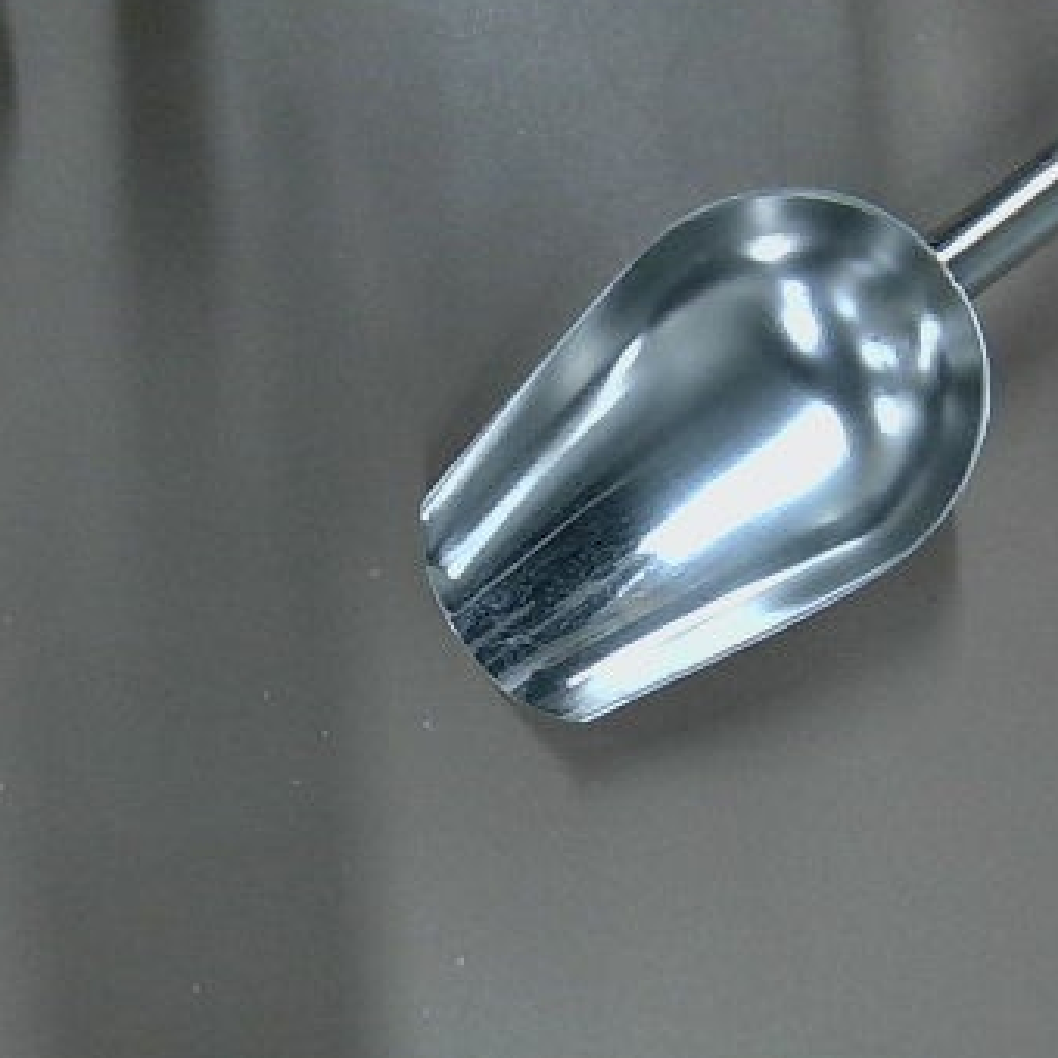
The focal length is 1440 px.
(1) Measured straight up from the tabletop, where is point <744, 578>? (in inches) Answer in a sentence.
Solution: Measured up from the tabletop, point <744, 578> is at 1.1 inches.
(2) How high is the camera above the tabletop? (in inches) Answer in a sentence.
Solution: The lens's height over the tabletop is 14.9 inches.
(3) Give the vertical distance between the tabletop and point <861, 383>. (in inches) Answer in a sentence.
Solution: Measured up from the tabletop, point <861, 383> is at 1.1 inches.
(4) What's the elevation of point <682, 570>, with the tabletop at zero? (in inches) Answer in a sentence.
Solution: Measured up from the tabletop, point <682, 570> is at 1.0 inches.
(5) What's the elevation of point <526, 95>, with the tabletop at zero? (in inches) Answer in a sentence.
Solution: Relative to the tabletop, the height of point <526, 95> is 0.0 inches.
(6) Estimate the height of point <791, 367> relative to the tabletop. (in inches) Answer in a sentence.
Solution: Point <791, 367> is 1.1 inches above the tabletop.
